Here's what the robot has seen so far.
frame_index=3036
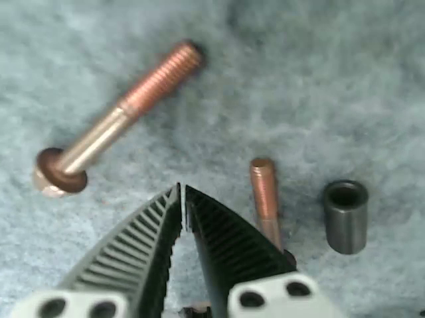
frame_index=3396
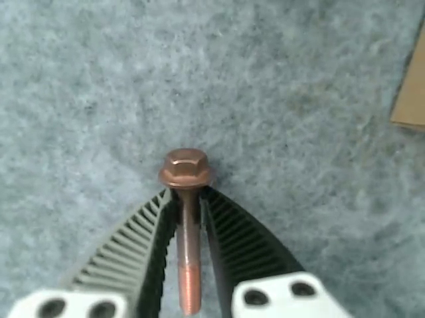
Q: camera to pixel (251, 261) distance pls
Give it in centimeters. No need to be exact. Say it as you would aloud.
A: nine centimetres
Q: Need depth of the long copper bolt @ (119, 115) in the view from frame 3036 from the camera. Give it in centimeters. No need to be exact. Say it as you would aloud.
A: eleven centimetres
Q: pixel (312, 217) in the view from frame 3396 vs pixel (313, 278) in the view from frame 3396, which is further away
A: pixel (312, 217) in the view from frame 3396
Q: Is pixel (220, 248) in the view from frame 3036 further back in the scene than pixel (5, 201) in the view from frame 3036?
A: no
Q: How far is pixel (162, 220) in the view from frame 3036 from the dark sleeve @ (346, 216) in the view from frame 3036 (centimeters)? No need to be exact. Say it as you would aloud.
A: eight centimetres
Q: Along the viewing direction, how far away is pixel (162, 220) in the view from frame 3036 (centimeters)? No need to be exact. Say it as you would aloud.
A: ten centimetres
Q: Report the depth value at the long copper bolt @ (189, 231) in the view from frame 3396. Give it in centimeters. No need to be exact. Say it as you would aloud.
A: twelve centimetres
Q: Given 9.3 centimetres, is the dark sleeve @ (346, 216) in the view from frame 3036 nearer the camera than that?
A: no
